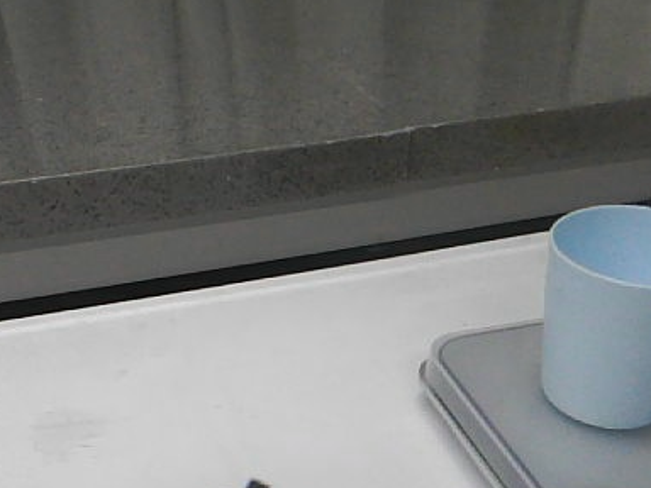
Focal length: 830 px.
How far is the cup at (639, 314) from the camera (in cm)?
38.3
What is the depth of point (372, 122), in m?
0.571
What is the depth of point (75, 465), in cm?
43.7
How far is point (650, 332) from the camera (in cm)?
34.9
